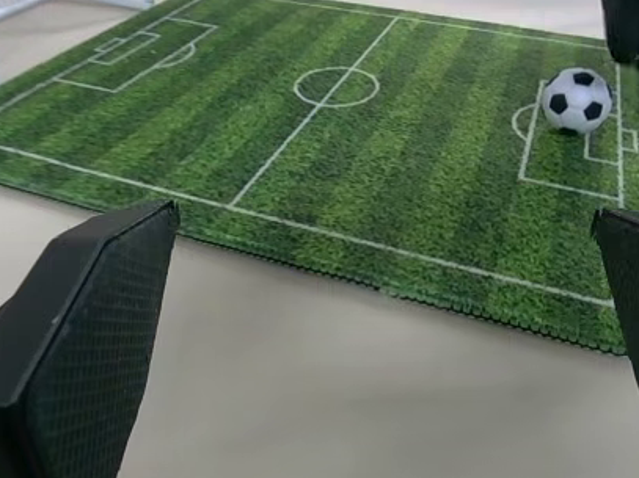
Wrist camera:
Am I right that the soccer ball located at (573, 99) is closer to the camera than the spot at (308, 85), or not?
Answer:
Yes
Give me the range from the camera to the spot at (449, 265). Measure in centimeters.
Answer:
15.6 centimeters
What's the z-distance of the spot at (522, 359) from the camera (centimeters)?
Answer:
13.5 centimeters
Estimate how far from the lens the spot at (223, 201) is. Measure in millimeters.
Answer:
178 millimeters
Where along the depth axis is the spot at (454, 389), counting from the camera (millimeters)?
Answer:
130 millimeters
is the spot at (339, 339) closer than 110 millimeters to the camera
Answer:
No
